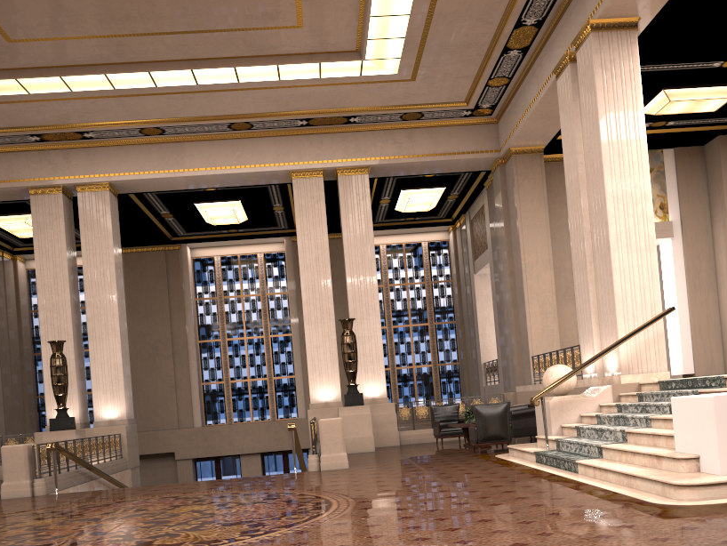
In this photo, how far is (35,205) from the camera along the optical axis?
58.5 feet

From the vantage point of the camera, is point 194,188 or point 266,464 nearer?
point 194,188

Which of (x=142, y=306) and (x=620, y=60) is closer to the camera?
(x=620, y=60)

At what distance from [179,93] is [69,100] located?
2104 mm

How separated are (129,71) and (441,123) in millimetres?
6942

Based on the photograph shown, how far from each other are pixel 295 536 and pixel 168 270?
19484 mm

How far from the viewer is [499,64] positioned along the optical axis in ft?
51.2

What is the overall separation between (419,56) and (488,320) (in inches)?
376

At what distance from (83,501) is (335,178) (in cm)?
1058

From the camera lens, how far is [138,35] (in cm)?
1387

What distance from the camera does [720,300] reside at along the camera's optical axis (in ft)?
59.4

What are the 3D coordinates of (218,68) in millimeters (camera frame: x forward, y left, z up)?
(15060, 2651, 3677)

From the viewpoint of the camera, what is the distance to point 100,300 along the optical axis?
17552mm

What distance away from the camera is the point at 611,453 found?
8.35m

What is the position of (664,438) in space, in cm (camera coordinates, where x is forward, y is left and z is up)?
(771, -304, -166)

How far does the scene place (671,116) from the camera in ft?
56.0

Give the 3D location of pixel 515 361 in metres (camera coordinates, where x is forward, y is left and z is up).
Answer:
(17.74, -3.48, -2.01)

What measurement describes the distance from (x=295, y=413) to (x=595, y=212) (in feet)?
48.0

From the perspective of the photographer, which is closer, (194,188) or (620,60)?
(620,60)

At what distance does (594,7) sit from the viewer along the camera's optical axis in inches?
480

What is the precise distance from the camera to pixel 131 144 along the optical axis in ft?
59.0

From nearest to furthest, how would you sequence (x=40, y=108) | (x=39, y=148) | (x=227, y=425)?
(x=40, y=108) → (x=39, y=148) → (x=227, y=425)

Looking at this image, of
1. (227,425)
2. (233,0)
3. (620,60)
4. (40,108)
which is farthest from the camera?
(227,425)
